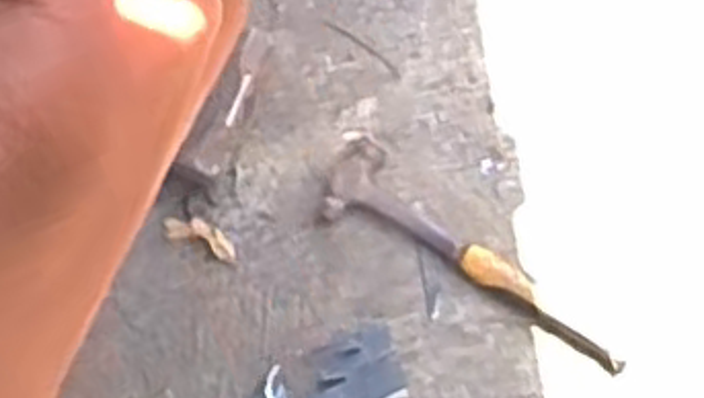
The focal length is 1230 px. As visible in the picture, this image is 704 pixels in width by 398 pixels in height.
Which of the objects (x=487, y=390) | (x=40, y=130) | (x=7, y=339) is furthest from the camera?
(x=487, y=390)

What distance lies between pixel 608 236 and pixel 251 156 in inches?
14.58

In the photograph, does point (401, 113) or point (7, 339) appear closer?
point (7, 339)

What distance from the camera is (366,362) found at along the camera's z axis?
1.164m

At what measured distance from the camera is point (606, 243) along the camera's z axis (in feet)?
4.030

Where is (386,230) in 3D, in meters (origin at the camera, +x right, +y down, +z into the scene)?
(0.035, 0.031, 1.213)

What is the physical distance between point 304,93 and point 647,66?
1.233 feet

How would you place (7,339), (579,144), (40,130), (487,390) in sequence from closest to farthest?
(40,130) < (7,339) < (487,390) < (579,144)

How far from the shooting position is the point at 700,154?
48.85 inches

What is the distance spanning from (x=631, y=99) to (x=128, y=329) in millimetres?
577

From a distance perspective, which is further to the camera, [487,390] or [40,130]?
[487,390]

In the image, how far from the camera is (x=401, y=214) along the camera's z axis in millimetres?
1211

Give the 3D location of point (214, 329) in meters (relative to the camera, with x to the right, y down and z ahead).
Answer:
(-0.132, 0.125, 1.192)

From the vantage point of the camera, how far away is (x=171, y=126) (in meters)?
0.176

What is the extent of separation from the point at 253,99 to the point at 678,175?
43.8 centimetres

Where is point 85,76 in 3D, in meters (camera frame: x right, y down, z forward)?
(-0.035, -0.016, 0.163)

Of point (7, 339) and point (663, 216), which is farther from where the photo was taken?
point (663, 216)

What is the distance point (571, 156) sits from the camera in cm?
128.4

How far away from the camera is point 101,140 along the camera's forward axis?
0.168 meters

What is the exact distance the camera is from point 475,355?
46.30 inches

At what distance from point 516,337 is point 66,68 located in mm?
1047

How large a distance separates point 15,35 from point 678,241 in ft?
3.670

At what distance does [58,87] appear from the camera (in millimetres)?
163
